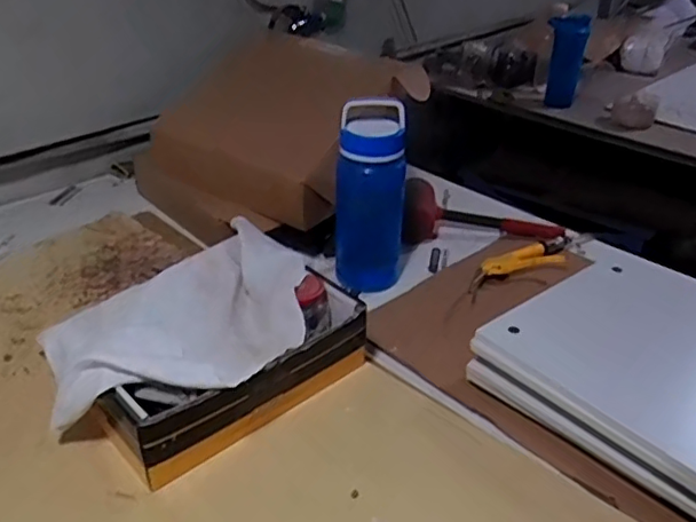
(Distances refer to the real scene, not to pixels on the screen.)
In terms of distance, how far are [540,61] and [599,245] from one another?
3.188ft

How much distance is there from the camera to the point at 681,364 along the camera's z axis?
2.594 feet

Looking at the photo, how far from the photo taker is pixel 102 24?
128.6cm

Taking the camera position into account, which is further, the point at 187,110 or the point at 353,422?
the point at 187,110

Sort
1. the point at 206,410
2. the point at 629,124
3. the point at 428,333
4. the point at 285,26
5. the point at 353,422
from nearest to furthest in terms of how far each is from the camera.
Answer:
the point at 206,410, the point at 353,422, the point at 428,333, the point at 285,26, the point at 629,124

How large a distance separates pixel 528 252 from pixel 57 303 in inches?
29.38

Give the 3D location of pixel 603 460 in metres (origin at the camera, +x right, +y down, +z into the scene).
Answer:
(0.280, 0.218, 0.700)

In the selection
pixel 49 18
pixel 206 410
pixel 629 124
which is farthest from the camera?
pixel 629 124

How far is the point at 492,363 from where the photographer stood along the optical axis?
77.1 centimetres

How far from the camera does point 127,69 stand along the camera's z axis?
133.3 centimetres

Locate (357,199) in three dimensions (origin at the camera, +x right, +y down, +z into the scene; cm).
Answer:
(1.4, -9.0, 94.4)

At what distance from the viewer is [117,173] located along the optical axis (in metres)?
1.33

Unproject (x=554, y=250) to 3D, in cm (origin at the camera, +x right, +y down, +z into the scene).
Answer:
(35.9, -1.9, 111.2)

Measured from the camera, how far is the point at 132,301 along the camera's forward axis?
75.0cm

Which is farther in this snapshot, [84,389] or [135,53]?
[135,53]

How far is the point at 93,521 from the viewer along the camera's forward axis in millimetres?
649

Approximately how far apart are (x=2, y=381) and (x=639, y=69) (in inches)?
85.71

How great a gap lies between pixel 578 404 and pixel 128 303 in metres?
0.52

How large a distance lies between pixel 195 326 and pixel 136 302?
2.88 inches

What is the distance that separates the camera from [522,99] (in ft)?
6.07

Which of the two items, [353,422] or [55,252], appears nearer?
[353,422]

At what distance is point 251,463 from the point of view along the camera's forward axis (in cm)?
70.3

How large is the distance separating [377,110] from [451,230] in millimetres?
337
